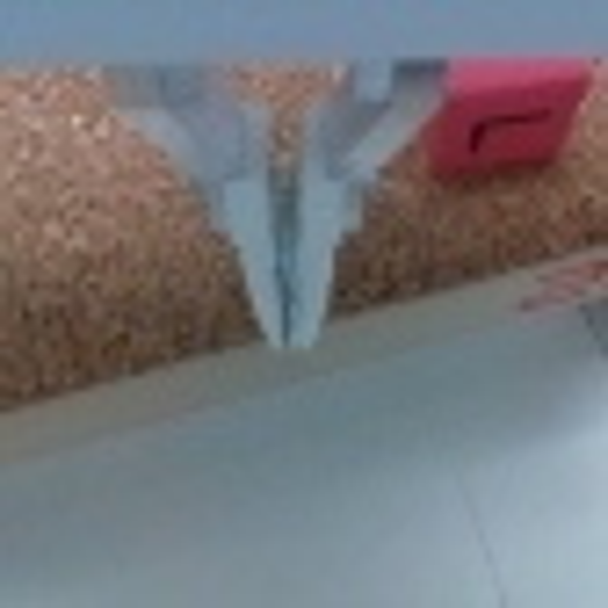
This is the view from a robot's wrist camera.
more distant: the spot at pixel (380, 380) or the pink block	The spot at pixel (380, 380)
